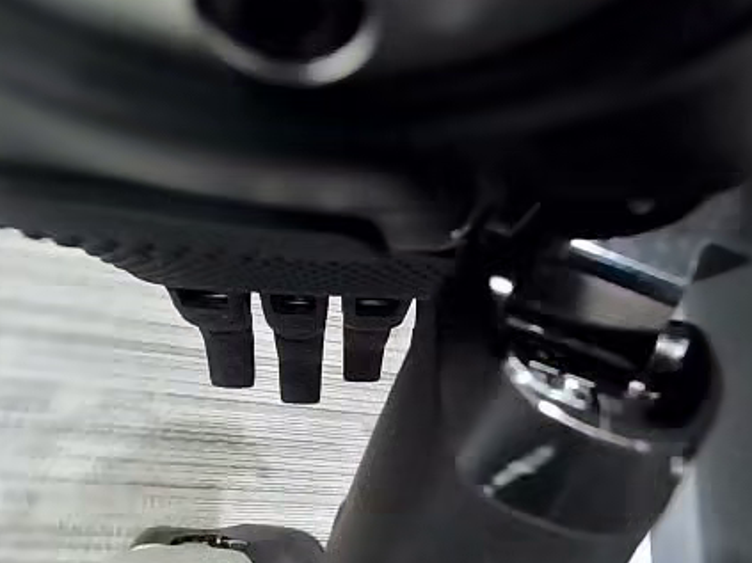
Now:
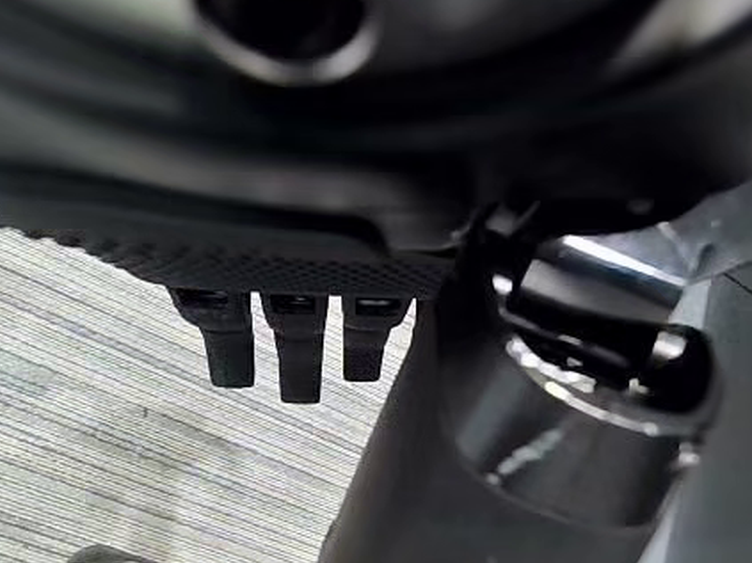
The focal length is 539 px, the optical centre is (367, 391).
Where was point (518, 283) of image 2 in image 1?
on the gripper
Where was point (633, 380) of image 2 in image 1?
on the gripper
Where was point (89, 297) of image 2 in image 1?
[61, 304]
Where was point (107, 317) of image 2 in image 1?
[84, 318]
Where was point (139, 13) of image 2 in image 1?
on the gripper
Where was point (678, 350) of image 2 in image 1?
on the gripper
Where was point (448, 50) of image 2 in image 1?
on the gripper
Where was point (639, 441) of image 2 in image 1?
on the gripper
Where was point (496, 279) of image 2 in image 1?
on the gripper
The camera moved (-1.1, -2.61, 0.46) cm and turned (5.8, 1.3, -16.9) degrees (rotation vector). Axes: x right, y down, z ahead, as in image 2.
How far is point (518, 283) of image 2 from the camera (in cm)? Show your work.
Match in image 1: it moves with the camera, so can't triangulate
Depth by eye ≈ 7.0 cm
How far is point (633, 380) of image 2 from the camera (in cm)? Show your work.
Match in image 1: it moves with the camera, so can't triangulate
Depth by eye ≈ 7.1 cm
